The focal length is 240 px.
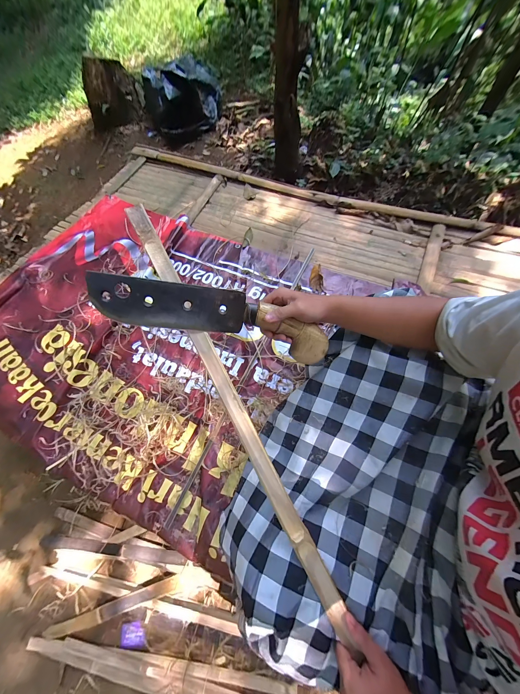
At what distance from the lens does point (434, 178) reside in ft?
4.702

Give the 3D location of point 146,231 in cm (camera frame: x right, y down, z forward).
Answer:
(-18.7, -18.9, 39.3)

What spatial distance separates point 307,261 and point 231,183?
1.809 ft

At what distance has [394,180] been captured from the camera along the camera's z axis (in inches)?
62.97

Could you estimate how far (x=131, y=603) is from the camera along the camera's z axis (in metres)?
0.729

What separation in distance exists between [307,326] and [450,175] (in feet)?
5.724

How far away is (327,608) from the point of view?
329 mm

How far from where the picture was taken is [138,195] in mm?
1050

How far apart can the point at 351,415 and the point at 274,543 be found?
0.239 m

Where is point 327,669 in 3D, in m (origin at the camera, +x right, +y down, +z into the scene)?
(0.096, 0.459, 0.341)

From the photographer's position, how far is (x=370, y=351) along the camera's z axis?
433mm

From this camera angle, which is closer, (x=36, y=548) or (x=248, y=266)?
(x=248, y=266)

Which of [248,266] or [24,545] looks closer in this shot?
[248,266]

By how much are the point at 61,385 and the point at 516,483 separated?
92.7cm

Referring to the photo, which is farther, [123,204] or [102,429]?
[123,204]

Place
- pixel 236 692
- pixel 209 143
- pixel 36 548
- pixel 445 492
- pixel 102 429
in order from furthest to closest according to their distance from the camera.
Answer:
pixel 209 143, pixel 36 548, pixel 236 692, pixel 102 429, pixel 445 492

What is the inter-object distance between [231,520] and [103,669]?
89.5 cm

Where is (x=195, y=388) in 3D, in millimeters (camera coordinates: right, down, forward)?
(-182, 116, 674)

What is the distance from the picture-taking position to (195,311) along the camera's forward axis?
0.362 metres

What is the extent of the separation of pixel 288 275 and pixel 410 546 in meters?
0.696

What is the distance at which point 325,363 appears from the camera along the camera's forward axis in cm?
47.3

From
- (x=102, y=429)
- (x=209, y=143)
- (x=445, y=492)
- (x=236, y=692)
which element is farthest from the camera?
(x=209, y=143)

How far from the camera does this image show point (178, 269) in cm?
83.6
